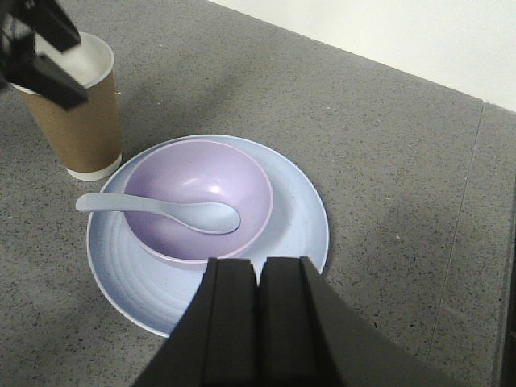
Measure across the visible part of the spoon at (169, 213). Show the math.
Real size ≈ 15.3 cm
Edge pixels: (75, 205), (240, 220)
Size in the image = sqrt((240 - 75)^2 + (220 - 205)^2) = 166 px
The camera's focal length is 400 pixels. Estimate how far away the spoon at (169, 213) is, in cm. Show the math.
Depth = focal length * real size / size in the image = 400 * 15.3 / 166 = 36.9 cm
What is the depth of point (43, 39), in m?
0.330
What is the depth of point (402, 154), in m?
0.502
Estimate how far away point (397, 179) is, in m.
0.474
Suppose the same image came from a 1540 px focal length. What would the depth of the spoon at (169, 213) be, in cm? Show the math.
Depth = focal length * real size / size in the image = 1540 * 15.3 / 166 = 141.9 cm
